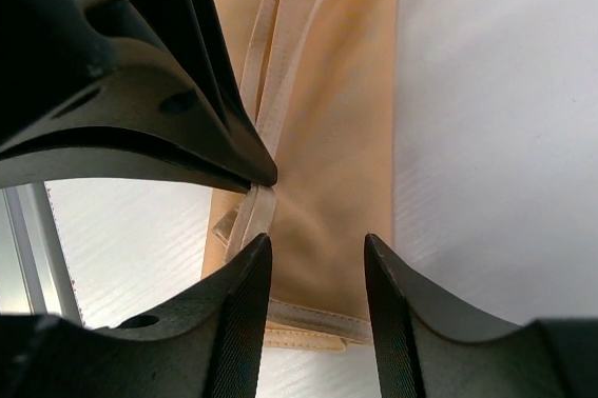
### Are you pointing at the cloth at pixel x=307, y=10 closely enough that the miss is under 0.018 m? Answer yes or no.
no

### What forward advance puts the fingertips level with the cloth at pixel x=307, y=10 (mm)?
about 112 mm

